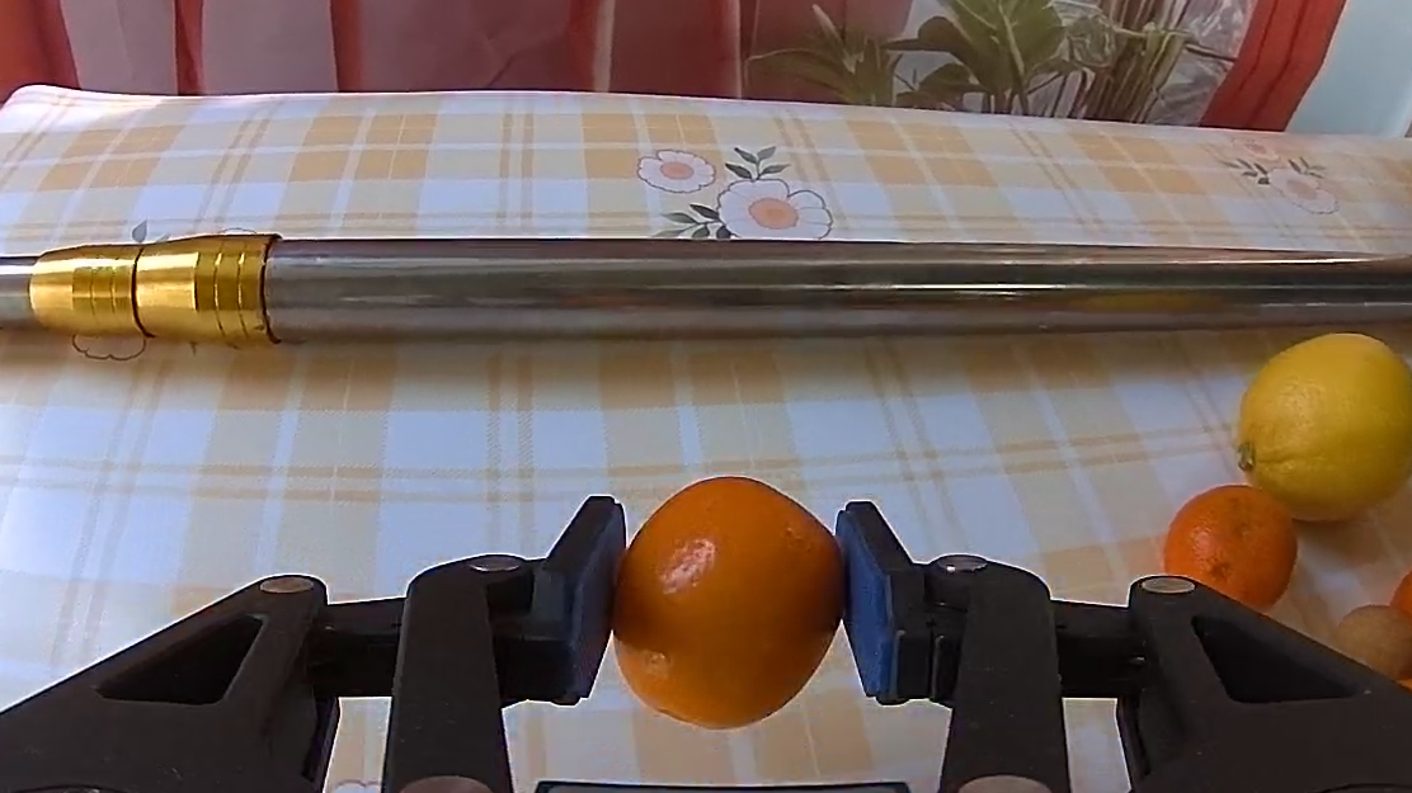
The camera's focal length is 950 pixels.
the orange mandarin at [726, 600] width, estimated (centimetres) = 3
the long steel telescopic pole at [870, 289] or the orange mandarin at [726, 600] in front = orange mandarin
